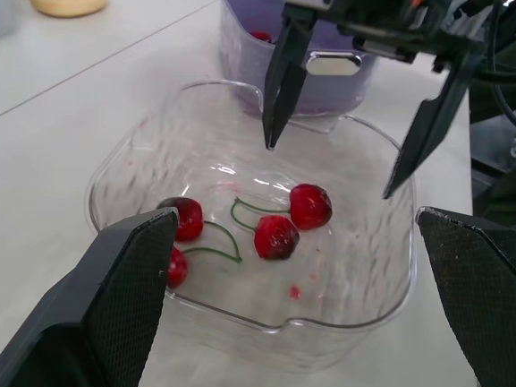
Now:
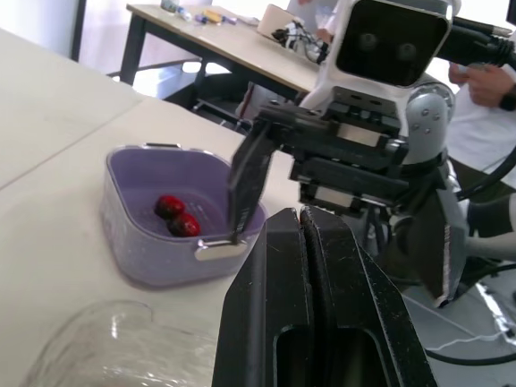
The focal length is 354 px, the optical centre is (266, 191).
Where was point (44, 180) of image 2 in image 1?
[171, 36]
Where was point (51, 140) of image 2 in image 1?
[175, 8]
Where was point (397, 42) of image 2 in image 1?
out of view
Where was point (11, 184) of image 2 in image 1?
[146, 38]
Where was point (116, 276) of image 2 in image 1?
[235, 103]
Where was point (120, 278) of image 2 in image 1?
[238, 104]
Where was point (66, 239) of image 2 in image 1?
[191, 76]
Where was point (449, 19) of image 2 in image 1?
out of view
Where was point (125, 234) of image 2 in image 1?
[240, 49]
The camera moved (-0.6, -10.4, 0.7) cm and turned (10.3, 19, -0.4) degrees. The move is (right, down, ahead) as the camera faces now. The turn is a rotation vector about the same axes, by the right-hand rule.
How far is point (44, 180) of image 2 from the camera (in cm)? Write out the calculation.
Same point in image 1: (171, 36)
Lens distortion: small
With the camera's turn undone = (171, 36) rotated by (-10.3, -19, 0.4) degrees = (40, 89)
Shift in y = 89 - 180 = -91 px
Pixels from centre = 89 - 191 = -102 px
Depth = (focal length * move down - pixels from centre * move ahead) / shift = (354 * (-10.4) - (-102) * 0.7) / (-91) = (-3681.6 - (-71.4)) / (-91) = -3610.2 / (-91) = 39.7 cm
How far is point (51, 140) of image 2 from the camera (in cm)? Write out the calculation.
Same point in image 1: (175, 8)
Lens distortion: small
With the camera's turn undone = (175, 8) rotated by (-10.3, -19, 0.4) degrees = (47, 61)
Shift in y = 61 - 140 = -79 px
Pixels from centre = 61 - 191 = -130 px
Depth = (focal length * move down - pixels from centre * move ahead) / shift = (354 * (-10.4) - (-130) * 0.7) / (-79) = (-3681.6 - (-91)) / (-79) = -3590.6 / (-79) = 45.5 cm
